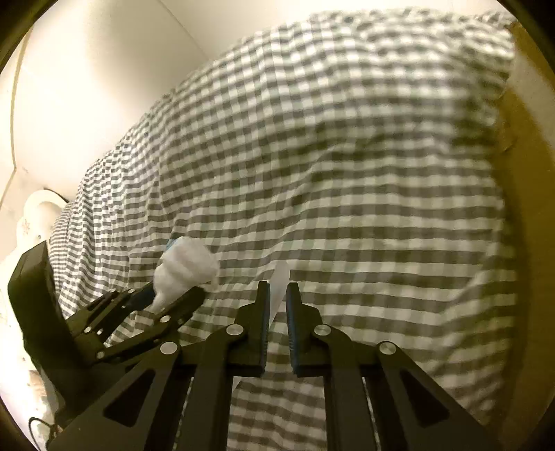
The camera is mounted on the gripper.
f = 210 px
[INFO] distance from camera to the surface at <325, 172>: 18.3 cm
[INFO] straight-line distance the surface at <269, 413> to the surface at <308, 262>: 13.8 cm
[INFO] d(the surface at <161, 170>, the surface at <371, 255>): 27.4 cm
